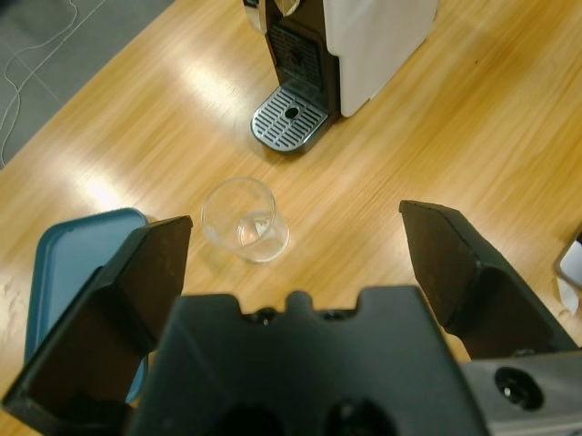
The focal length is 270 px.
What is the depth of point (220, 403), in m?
0.041
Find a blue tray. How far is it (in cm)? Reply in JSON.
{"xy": [79, 245], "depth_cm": 36.6}
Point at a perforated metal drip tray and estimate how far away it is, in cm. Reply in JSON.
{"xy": [285, 120], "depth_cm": 33.5}
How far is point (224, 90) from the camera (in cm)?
40.1
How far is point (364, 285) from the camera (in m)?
0.291
